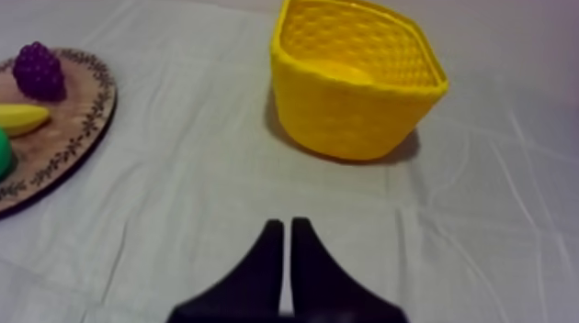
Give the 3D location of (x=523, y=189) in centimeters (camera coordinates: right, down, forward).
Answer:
(30.7, 3.6, 39.5)

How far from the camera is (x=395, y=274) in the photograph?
0.953 ft

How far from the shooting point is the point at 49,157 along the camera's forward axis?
11.97 inches

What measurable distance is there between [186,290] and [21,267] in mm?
150

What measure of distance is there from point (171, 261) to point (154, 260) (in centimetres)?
1.4

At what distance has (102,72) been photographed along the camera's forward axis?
1.319ft

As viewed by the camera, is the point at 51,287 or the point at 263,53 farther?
the point at 263,53

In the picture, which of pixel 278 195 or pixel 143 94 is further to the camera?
pixel 143 94

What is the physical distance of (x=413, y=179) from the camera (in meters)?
0.37

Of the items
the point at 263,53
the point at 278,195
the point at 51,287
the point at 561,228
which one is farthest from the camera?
the point at 263,53

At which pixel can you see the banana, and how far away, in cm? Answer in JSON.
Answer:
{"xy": [15, 116], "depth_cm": 30.6}

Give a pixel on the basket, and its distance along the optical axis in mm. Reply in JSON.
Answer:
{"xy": [351, 121], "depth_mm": 326}

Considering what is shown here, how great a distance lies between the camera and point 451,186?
377 millimetres

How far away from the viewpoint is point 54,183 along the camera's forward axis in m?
0.29

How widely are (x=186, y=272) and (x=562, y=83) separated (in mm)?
788

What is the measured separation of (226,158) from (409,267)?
0.666ft

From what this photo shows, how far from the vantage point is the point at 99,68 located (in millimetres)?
407

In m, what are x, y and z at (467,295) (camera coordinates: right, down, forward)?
(0.163, 0.124, 0.283)

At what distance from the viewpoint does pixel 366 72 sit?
492 mm
